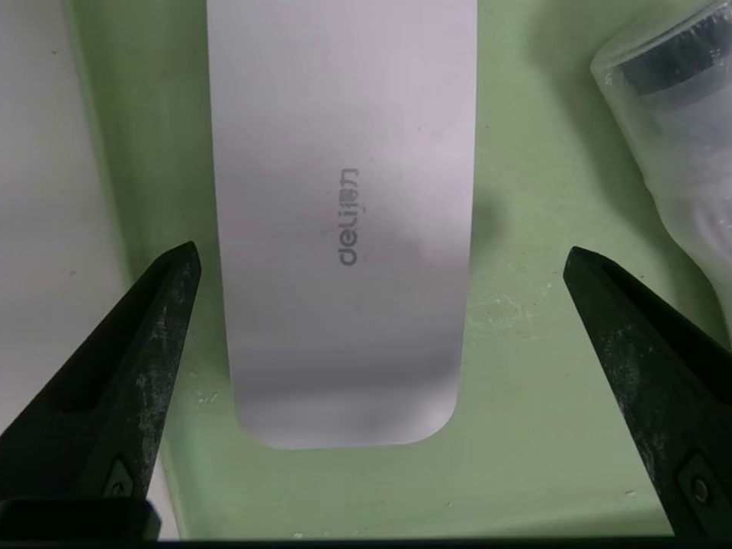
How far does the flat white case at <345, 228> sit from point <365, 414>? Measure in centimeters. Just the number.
5.2
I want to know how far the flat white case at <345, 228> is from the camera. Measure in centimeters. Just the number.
10.8
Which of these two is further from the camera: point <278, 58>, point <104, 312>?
point <104, 312>
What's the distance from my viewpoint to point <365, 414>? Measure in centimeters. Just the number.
12.9
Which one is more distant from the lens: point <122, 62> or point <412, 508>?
point <412, 508>
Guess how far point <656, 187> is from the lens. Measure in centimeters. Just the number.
13.7
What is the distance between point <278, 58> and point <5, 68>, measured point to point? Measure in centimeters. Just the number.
8.8
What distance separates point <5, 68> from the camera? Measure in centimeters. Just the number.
12.9
